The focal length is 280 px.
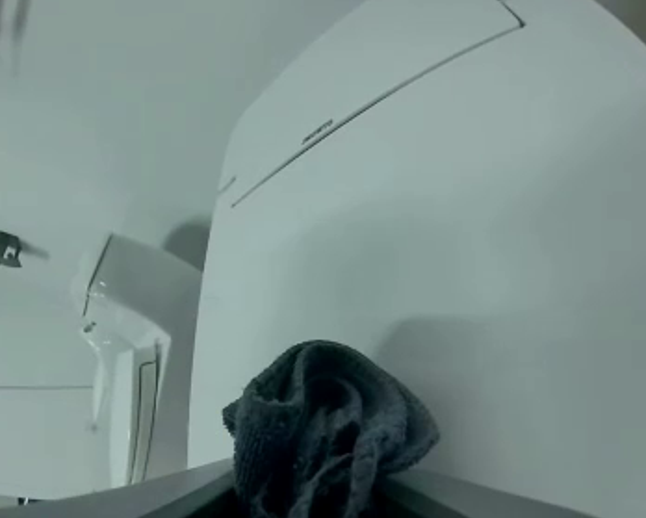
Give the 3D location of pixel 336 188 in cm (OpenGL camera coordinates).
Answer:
(1.0, 4.8, -19.3)

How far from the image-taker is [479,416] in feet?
0.278

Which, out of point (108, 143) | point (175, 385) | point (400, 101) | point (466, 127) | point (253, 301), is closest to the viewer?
point (466, 127)

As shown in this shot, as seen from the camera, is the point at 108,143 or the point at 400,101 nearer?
the point at 400,101

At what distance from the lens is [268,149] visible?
297mm

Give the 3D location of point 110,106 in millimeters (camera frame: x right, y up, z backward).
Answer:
(-422, 335, -473)

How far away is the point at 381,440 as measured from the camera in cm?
7.3

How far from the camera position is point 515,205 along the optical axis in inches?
4.20

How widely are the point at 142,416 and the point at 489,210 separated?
769mm

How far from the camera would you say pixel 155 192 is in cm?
70.9

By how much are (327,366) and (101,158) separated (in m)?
0.801

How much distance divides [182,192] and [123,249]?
21.8 centimetres

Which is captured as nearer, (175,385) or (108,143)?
(108,143)

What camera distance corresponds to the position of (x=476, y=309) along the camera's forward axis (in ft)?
0.338

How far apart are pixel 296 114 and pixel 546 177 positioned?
0.797ft

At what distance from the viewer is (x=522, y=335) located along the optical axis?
0.286 feet

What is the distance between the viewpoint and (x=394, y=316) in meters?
0.128

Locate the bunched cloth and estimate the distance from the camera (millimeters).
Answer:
(322,431), 77 millimeters
